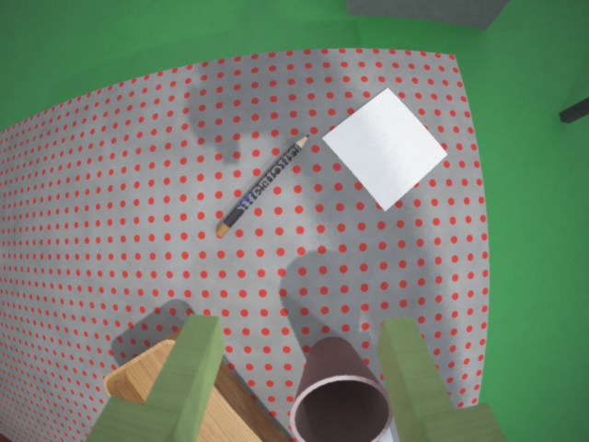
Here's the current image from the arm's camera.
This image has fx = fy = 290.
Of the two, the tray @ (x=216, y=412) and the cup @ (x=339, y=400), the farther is the tray.
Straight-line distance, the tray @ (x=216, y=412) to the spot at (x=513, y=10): 2359 millimeters.
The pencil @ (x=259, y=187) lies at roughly 265 millimeters from the camera.
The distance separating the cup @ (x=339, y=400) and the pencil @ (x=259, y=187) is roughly 204 millimeters.
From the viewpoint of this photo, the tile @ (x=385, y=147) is 268 millimeters away.
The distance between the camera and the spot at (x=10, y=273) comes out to 288 millimeters.
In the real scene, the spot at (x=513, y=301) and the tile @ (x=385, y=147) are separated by 1326 millimeters, point to point.
